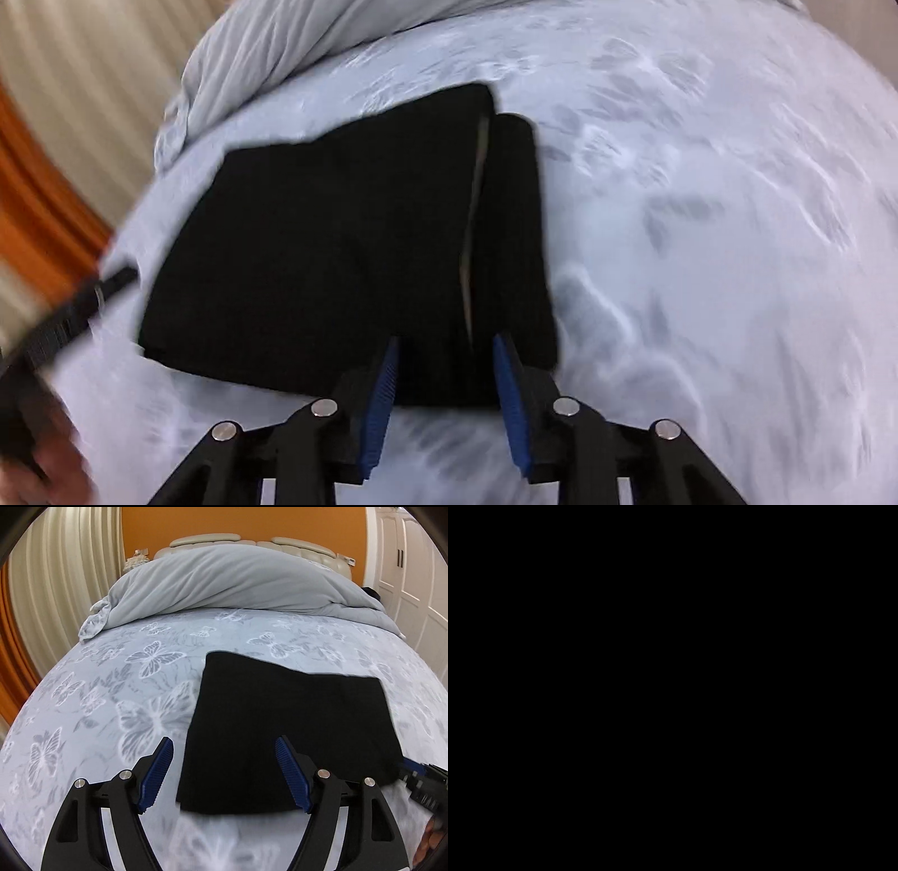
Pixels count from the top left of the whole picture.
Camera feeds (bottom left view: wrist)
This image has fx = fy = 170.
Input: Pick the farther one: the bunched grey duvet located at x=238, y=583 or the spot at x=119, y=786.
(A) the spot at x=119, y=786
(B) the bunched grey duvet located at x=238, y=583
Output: (B) the bunched grey duvet located at x=238, y=583
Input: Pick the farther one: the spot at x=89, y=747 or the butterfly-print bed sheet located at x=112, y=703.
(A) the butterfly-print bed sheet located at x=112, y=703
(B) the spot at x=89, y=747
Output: (A) the butterfly-print bed sheet located at x=112, y=703
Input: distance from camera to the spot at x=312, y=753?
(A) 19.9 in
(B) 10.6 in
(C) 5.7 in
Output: (C) 5.7 in
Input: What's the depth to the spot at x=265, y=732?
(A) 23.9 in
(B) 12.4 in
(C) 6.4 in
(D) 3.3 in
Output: (C) 6.4 in
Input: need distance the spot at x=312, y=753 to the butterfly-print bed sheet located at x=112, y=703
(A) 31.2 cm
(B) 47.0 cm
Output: (A) 31.2 cm
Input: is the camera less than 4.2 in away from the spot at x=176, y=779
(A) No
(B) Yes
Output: (A) No
